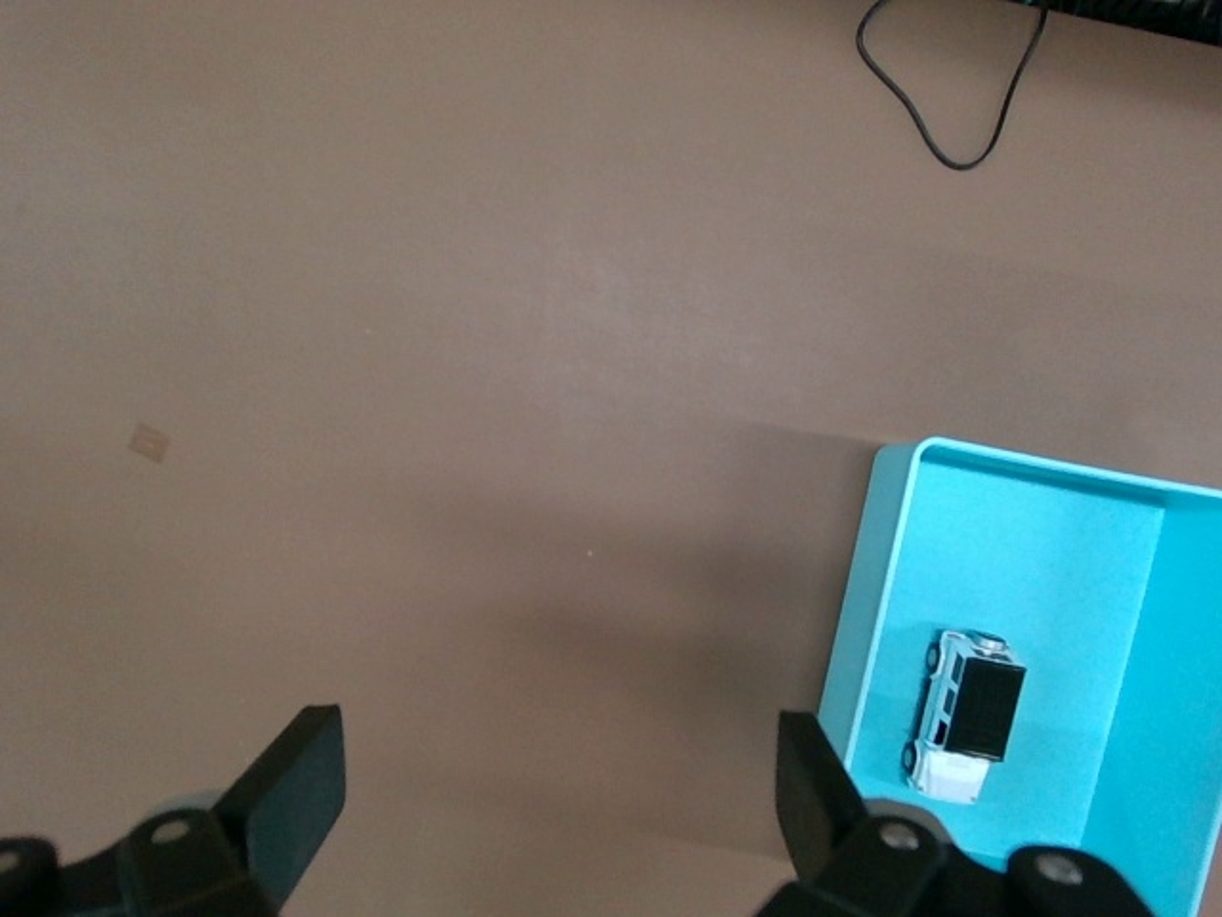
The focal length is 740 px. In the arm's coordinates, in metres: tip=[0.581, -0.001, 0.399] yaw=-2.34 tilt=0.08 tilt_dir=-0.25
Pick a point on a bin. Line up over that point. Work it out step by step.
Bin: at (869, 612)
Spot straight below the gripper: (618, 517)
Offset right in the picture ≈ 0.168 m
Offset up in the picture ≈ -0.057 m
Picture right, in the arm's axes = (cos(yaw), sin(yaw)) = (cos(-2.34), sin(-2.34)) = (-0.696, -0.718)
Picture up, in the arm's axes = (-sin(yaw), cos(yaw)) = (0.718, -0.696)
Move = offset right × picture right + offset up × picture up = 0.168 × (-0.696, -0.718) + (-0.057) × (0.718, -0.696) = (-0.158, -0.081) m
New position = tip + move = (0.581, -0.001) + (-0.158, -0.081) = (0.423, -0.082) m
Length of the move = √((-0.158)² + (-0.081)²) = 0.178 m
Lined up to begin with (within 0.02 m)? 0.178 ≥ 0.02, so no
